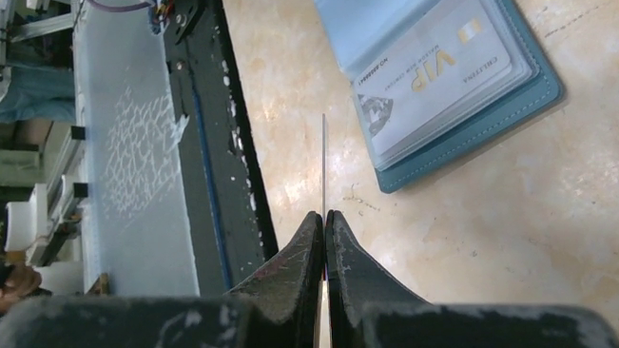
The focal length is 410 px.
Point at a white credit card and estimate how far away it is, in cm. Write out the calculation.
Location: (441, 65)
Opposite edges: (365, 127), (491, 24)
Size in the image = sqrt((491 - 365)^2 + (127 - 24)^2) = 163 px
Physical size: about 8.6 cm
Distance = focal length * physical size / size in the image = 410 * 8.6 / 163 = 21.6 cm
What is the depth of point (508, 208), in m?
0.188
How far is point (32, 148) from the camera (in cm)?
596.3
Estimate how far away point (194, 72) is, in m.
0.444
